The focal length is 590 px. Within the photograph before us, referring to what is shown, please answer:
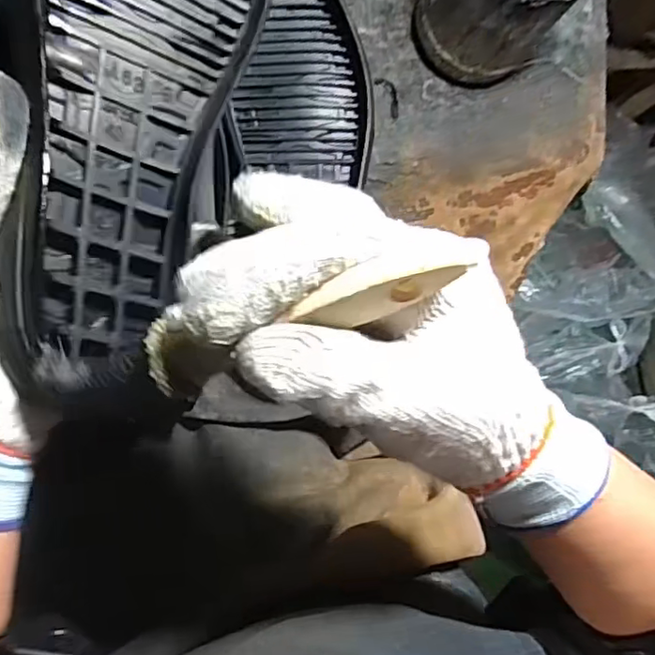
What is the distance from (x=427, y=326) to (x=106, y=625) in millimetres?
252

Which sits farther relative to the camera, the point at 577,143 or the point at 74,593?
the point at 577,143

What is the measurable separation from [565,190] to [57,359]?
447 mm

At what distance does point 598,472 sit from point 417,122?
31.9 centimetres

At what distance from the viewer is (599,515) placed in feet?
0.81

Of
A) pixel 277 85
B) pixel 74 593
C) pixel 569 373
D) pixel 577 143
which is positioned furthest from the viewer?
pixel 569 373

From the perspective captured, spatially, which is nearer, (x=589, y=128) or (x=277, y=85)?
(x=277, y=85)

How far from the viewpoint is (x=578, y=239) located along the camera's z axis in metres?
1.00

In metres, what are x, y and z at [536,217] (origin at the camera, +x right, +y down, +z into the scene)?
(0.159, -0.081, 0.521)

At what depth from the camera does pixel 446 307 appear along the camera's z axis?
0.20 metres

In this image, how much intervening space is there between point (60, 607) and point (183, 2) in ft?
1.01

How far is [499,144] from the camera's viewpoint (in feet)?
1.66

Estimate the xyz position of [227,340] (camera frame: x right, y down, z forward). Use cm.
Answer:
(-3.4, 0.5, 18.8)

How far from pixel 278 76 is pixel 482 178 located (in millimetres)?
176

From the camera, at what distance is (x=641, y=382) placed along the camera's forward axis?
117.4 cm

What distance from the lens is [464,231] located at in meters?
0.51

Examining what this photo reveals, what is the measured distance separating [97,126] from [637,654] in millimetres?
335

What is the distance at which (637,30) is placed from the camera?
3.042 ft

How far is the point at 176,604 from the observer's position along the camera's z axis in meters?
0.34

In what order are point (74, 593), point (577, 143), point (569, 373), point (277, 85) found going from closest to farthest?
point (74, 593) → point (277, 85) → point (577, 143) → point (569, 373)

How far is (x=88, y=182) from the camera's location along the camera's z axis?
0.24 meters

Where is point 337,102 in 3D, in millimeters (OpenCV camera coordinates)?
(1, -147, 431)
